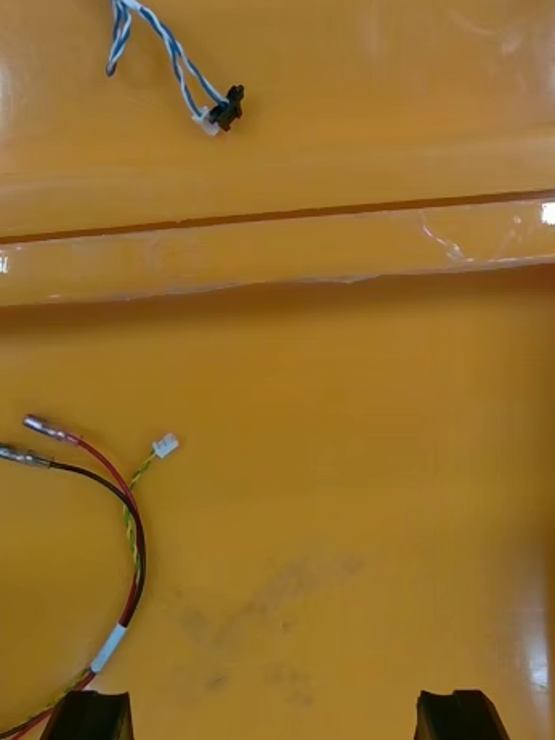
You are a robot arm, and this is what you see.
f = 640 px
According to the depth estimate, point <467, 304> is 228 millimetres from the camera.
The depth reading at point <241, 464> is 236 millimetres.
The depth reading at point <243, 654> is 250 millimetres.
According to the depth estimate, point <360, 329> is 228 millimetres from the camera.
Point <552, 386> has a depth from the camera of 233 millimetres.
